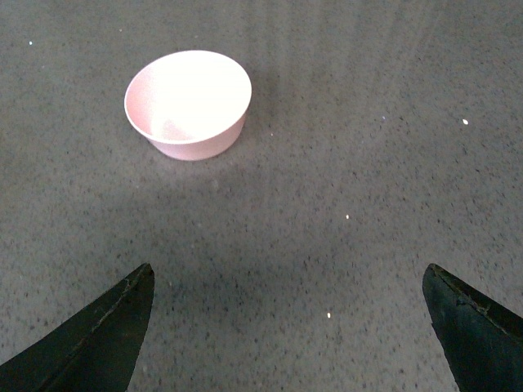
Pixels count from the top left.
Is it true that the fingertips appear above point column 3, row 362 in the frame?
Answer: Yes.
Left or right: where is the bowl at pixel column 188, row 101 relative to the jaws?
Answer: Hmm, left.
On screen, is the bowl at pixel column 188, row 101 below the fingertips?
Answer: No.
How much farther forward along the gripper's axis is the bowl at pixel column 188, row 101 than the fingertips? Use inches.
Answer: Approx. 11.0 inches.
